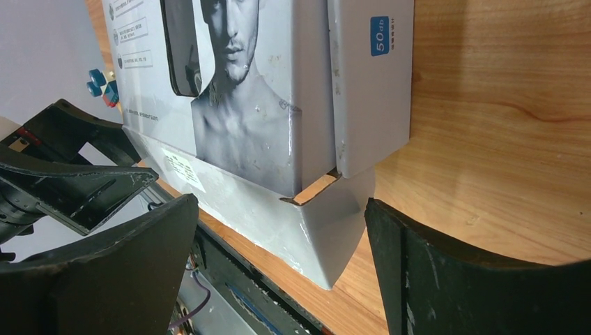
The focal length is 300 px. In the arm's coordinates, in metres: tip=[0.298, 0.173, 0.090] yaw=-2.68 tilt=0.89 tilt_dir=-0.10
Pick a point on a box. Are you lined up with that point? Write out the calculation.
Box: pixel (263, 106)
Where the gripper would land if lowered straight down: (280, 202)
Offset right in the picture ≈ 0.000 m
Offset up in the picture ≈ 0.049 m
Picture right, in the arm's axes = (cos(yaw), sin(yaw)) = (cos(-2.68), sin(-2.68)) = (-0.895, -0.445)
Picture up, in the arm's axes = (-sin(yaw), cos(yaw)) = (0.445, -0.895)
Move = offset right * picture right + offset up * picture up = 0.000 * (-0.895, -0.445) + 0.049 * (0.445, -0.895) = (0.022, -0.044) m
Goal = tip + move = (0.298, 0.173) + (0.022, -0.044) = (0.320, 0.129) m
Length of the move = sqrt(0.022^2 + (-0.044)^2) = 0.049 m
Lined up (within 0.02 m)? 0.049 >= 0.02, so no
